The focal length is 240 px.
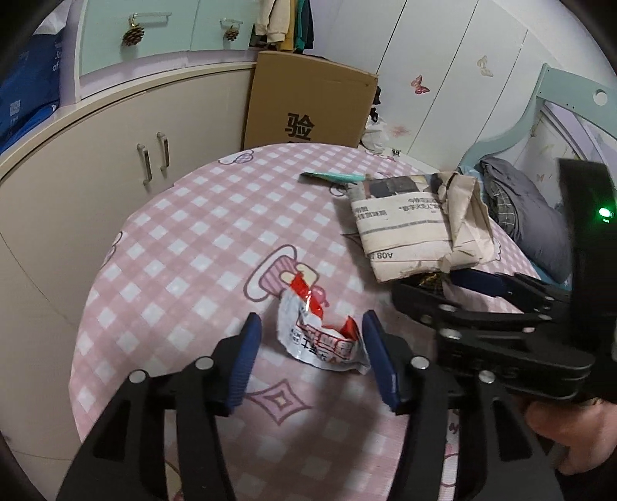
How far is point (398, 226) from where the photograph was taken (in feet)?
0.568

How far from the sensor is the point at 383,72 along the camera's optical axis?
1.042 meters

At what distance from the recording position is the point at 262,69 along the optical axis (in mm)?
629

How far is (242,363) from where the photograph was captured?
0.275 feet

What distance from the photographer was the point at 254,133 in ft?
2.723

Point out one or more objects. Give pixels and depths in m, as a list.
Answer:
- thin teal strip (334, 177): 0.233 m
- crumpled red-and-silver snack wrapper (318, 332): 0.127 m
- black character (299, 127): 0.785 m

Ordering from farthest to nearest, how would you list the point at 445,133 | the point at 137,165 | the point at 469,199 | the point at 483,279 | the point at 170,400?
the point at 445,133
the point at 137,165
the point at 469,199
the point at 483,279
the point at 170,400

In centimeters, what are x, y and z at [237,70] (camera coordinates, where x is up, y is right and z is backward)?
(61.9, -24.0, -57.5)

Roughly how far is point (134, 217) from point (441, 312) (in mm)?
229

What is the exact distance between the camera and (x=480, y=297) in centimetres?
19.1

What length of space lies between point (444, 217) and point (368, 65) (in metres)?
1.411

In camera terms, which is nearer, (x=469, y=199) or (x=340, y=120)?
(x=469, y=199)

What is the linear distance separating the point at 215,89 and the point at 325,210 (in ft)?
2.050

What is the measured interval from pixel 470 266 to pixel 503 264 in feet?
0.519

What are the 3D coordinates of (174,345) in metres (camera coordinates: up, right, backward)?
(-0.047, -0.074, -0.107)

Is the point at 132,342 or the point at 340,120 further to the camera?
the point at 340,120

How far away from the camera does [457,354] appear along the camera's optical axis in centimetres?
8.5

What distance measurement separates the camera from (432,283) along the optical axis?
0.520ft
